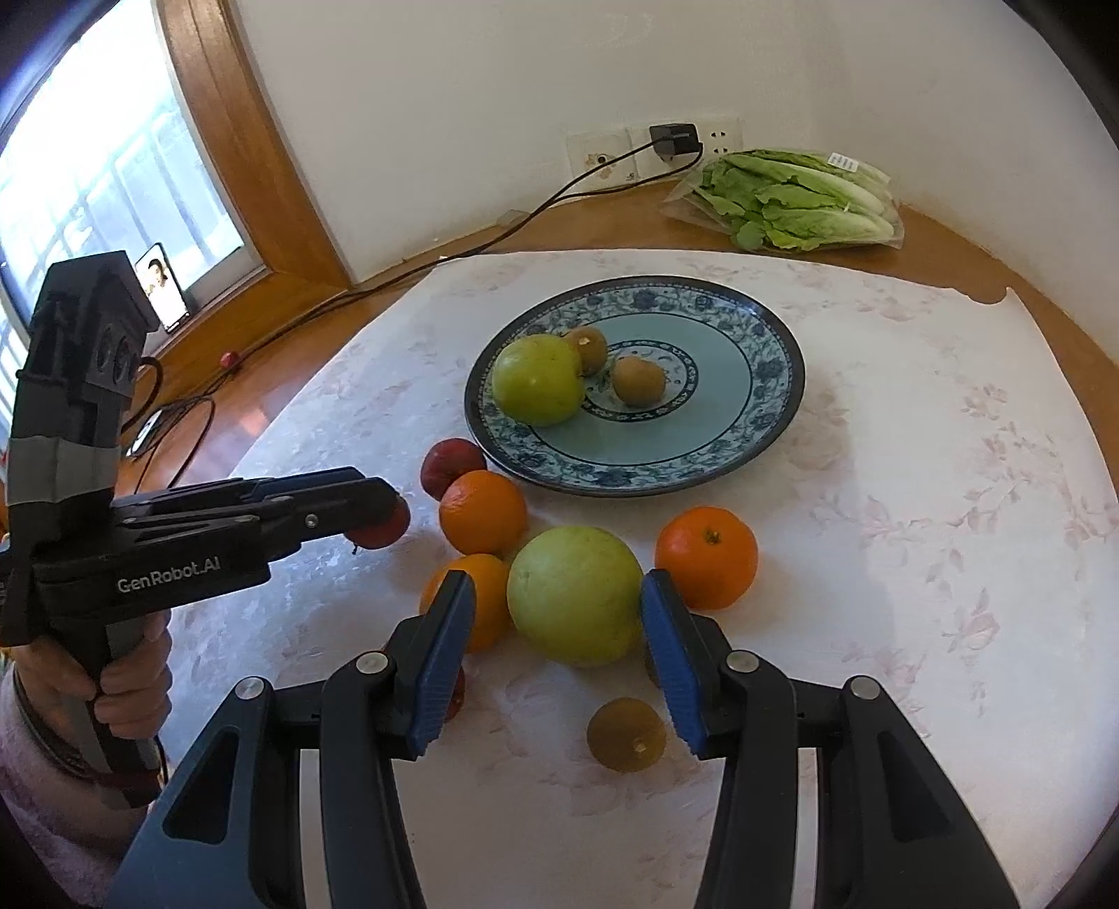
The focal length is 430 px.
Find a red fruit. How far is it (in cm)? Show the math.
Pixel: (448, 459)
Edge pixels: (421, 483), (477, 445)
Span in pixels = √((477 − 421)² + (483 − 445)²) = 68 px
True span ≈ 3.0 cm
Distance from the camera = focal length × true span / span in pixels = 430 × 3.0 / 68 = 19.0 cm
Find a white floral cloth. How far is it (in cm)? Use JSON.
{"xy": [918, 468], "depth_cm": 14.8}
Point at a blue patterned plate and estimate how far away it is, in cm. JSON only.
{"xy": [732, 361], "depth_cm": 21.3}
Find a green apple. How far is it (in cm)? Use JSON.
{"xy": [577, 579], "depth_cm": 11.1}
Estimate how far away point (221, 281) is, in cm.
49.5
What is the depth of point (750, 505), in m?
0.16
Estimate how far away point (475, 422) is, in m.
0.21
